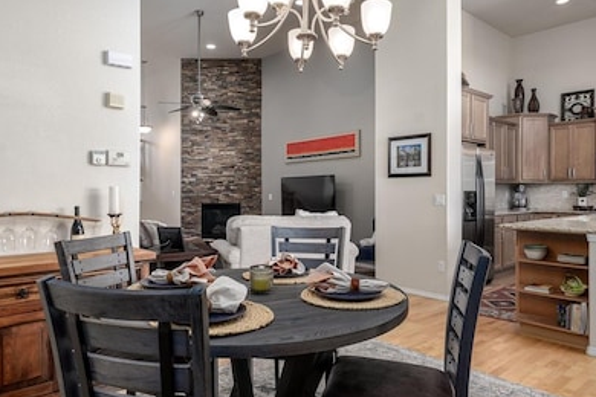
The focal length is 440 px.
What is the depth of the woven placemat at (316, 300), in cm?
160.3
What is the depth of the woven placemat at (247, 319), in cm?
133.3
